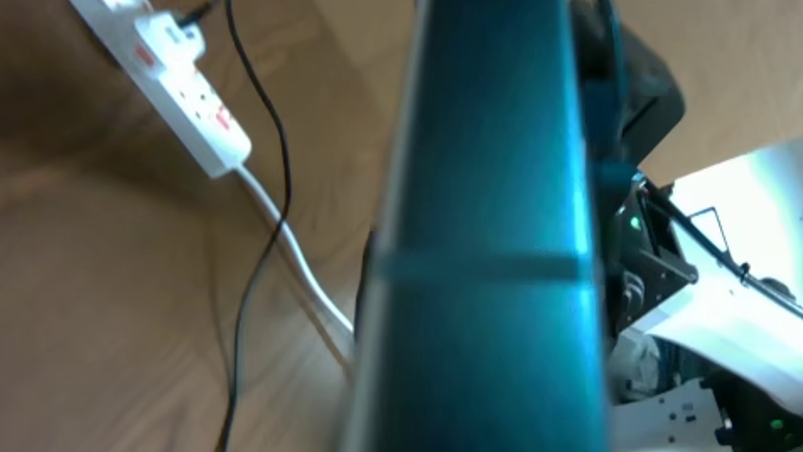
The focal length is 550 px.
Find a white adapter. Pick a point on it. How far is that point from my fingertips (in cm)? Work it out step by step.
Where the fingertips would meet: pixel (475, 405), depth ≈ 9.5 cm
White adapter: pixel (157, 48), depth ≈ 46.4 cm
Forward = object depth − fingertip depth = 46.4 − 9.5 = 36.9 cm
Right of the fingertips ≈ -27.5 cm
Down from the fingertips ≈ -17.3 cm
Total distance = √(forward² + right² + down²) = √(36.9² + (-27.5)² + (-17.3)²) = 49.2 cm
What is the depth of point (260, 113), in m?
0.64
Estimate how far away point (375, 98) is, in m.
0.94
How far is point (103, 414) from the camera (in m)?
0.36
